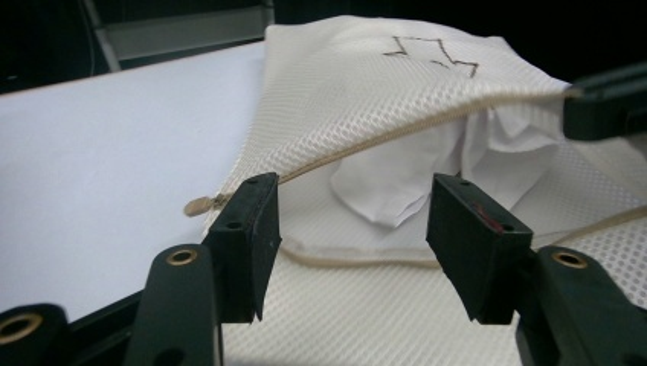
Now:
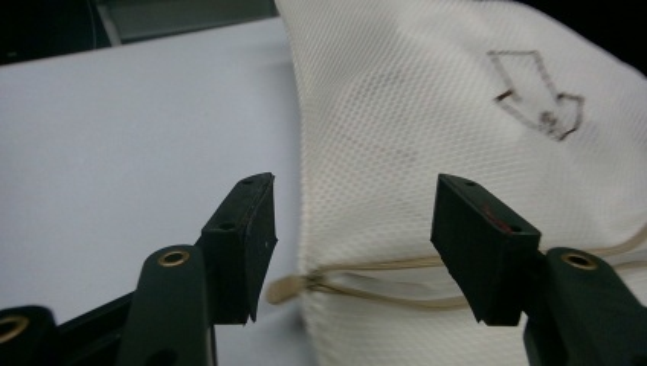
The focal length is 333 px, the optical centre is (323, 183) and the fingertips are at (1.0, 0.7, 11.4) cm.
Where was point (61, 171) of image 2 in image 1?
[74, 183]
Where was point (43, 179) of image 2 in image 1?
[58, 190]
